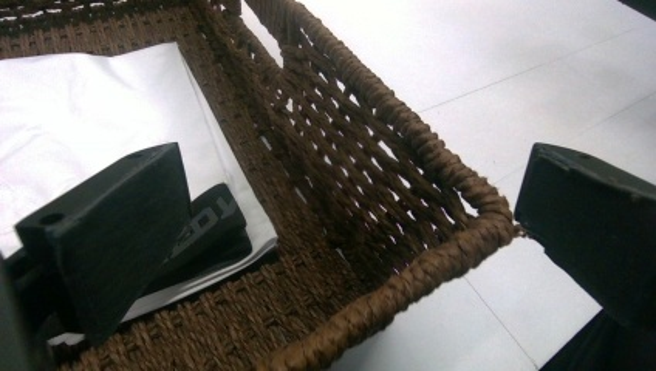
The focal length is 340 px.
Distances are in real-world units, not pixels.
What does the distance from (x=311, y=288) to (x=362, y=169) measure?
0.271 feet

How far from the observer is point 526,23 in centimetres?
43.8

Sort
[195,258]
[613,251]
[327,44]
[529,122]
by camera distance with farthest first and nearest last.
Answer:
[529,122], [195,258], [327,44], [613,251]

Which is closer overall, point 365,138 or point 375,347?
point 365,138

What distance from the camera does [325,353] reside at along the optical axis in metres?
0.077

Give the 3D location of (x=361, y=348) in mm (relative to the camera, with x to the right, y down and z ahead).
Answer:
(19, 93, 190)

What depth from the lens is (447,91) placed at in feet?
1.099

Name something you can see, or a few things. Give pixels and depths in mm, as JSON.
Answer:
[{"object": "cloth", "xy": [85, 99], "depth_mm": 242}]

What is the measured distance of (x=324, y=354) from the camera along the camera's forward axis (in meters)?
0.077

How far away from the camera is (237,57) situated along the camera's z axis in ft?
0.827

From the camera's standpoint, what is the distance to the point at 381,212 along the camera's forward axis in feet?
0.514

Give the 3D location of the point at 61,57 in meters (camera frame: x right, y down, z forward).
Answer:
(-0.202, -0.097, 0.252)

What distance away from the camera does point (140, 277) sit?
0.071 metres

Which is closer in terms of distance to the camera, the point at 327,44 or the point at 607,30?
the point at 327,44

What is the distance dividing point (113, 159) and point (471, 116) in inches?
11.71

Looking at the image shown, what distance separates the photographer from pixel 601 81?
0.385 meters

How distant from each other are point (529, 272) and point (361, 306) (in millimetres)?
202

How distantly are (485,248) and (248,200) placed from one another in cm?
15.4
